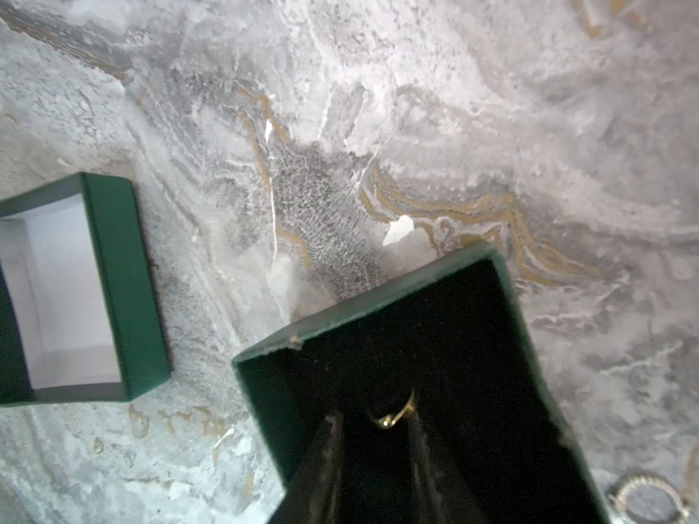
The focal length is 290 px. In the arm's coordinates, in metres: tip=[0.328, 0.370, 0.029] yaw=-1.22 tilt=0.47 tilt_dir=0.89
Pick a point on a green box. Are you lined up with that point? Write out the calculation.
Green box: at (66, 295)
Spot straight below the gripper: (390, 403)
Gap right in the image ≈ -0.165 m
Gap up in the image ≈ 0.029 m
Image right, in the arm's axes = (cos(yaw), sin(yaw)) = (cos(-1.22), sin(-1.22)) = (0.344, -0.939)
Image up, in the arm's axes = (-sin(yaw), cos(yaw)) = (0.939, 0.344)
Move = gap right * image right + gap up * image up = -0.165 * (0.344, -0.939) + 0.029 * (0.939, 0.344) = (-0.030, 0.165) m
Goal = tip + move = (0.328, 0.370) + (-0.030, 0.165) = (0.298, 0.535) m
Length of the move = sqrt((-0.030)^2 + 0.165^2) = 0.168 m
Lined up (within 0.02 m)? 0.168 >= 0.02, so no
